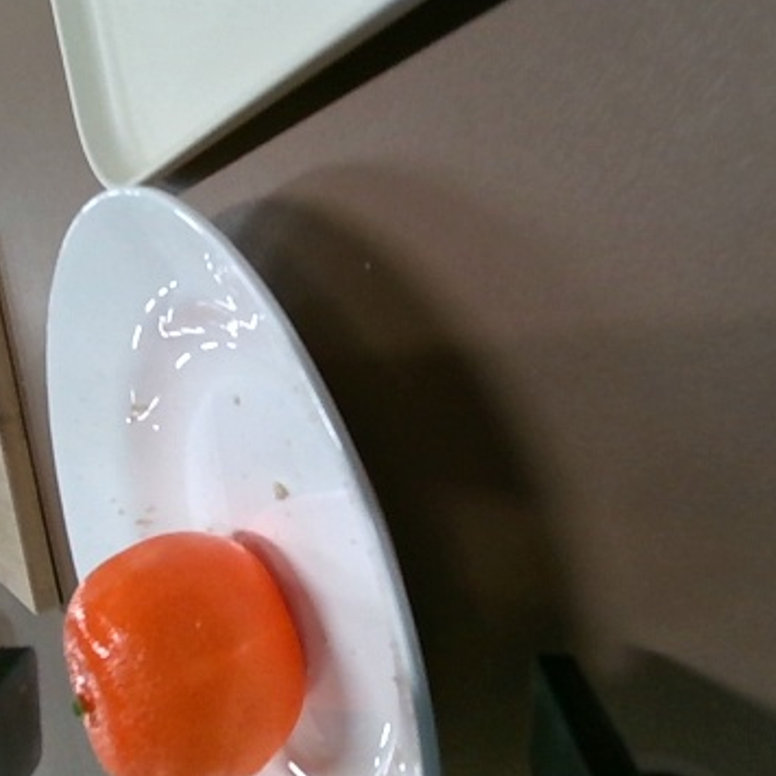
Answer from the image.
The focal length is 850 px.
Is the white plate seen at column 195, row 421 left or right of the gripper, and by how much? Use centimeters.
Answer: left: 3.7 cm
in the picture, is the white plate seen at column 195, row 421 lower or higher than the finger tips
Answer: higher
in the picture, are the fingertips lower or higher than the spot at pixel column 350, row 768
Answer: higher
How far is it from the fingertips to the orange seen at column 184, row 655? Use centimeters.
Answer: around 6.1 cm
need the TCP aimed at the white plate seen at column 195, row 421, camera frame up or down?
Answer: up
